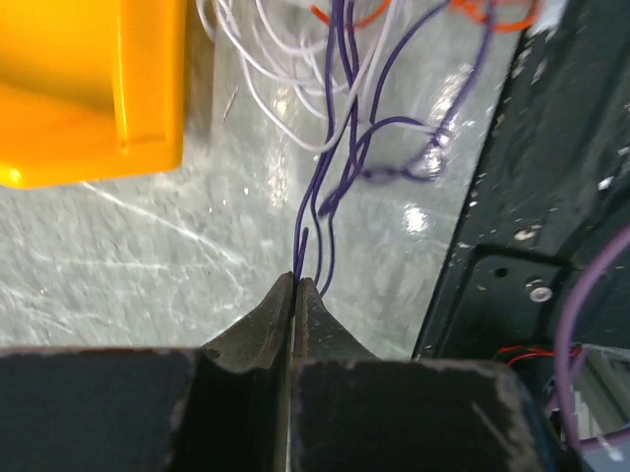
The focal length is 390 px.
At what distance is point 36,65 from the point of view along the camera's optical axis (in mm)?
199

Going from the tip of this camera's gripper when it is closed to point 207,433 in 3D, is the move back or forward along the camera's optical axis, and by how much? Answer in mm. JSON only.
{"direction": "back", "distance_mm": 108}

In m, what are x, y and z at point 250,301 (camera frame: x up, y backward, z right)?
(-0.042, -0.255, -0.042)

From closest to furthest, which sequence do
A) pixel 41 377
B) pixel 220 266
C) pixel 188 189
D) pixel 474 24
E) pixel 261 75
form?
1. pixel 41 377
2. pixel 474 24
3. pixel 261 75
4. pixel 188 189
5. pixel 220 266

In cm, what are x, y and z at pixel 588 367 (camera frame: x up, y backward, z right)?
(-8.0, -23.5, 16.9)

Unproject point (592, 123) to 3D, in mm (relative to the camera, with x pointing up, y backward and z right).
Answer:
(53, -175, 128)

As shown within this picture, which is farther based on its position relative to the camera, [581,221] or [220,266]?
[220,266]

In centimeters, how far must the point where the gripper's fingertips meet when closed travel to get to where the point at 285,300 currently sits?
3.7

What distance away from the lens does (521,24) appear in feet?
0.53

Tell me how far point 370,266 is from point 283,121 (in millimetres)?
97

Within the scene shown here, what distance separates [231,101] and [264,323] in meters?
0.14

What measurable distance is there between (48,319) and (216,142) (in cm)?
20.5

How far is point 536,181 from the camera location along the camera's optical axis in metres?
0.19

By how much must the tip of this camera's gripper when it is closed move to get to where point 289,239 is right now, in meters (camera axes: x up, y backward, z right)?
(0.017, -0.079, -0.008)

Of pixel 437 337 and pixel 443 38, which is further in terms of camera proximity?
pixel 437 337

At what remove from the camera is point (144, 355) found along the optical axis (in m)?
0.03

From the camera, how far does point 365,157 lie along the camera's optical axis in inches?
7.85

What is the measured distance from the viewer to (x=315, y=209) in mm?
217

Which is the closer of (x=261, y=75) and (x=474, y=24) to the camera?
(x=474, y=24)

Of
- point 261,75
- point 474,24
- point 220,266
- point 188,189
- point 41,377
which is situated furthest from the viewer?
point 220,266

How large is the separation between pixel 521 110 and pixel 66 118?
0.22 meters

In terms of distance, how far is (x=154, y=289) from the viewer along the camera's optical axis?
0.26 meters

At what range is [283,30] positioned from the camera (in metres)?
0.18

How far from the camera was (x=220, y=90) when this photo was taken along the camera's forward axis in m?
0.19

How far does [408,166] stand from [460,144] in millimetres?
27

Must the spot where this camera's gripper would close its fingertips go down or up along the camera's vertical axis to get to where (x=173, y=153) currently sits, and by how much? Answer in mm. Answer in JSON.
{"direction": "up", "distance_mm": 57}

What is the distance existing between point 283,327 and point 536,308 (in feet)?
0.60
